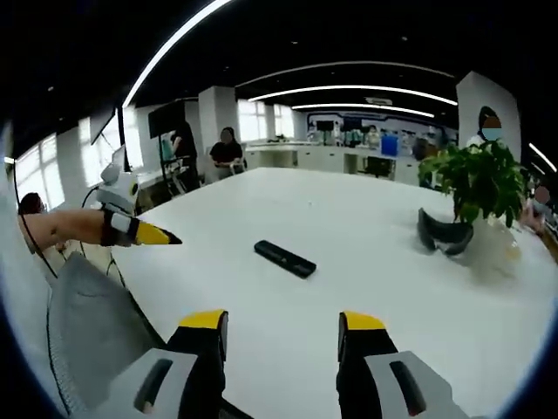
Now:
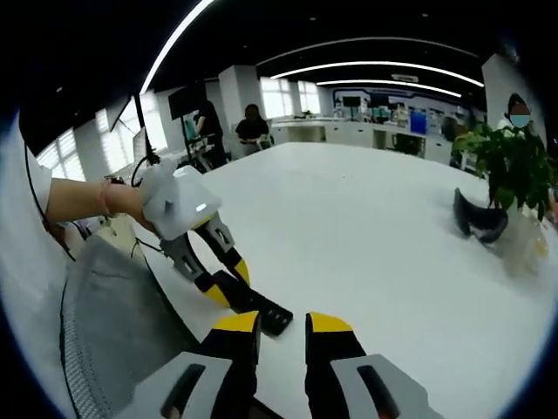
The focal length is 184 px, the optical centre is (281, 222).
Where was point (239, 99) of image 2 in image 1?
[216, 121]
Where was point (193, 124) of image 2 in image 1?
[169, 144]
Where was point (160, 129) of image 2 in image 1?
[138, 147]
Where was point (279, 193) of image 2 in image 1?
[249, 218]
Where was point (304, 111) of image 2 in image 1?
[278, 135]
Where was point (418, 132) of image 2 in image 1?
[389, 154]
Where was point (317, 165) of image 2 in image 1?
[287, 190]
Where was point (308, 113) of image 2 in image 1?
[281, 137]
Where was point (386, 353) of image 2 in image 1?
hidden
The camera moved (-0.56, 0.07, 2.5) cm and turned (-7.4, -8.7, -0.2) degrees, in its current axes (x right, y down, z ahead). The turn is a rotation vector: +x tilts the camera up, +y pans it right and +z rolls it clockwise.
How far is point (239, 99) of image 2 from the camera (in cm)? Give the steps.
Same point in image 1: (216, 121)
Lens distortion: too large to triangulate
Depth ≈ 305.8 cm
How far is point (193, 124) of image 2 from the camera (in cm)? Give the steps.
Same point in image 1: (169, 144)
Lens distortion: too large to triangulate
Depth ≈ 157.2 cm
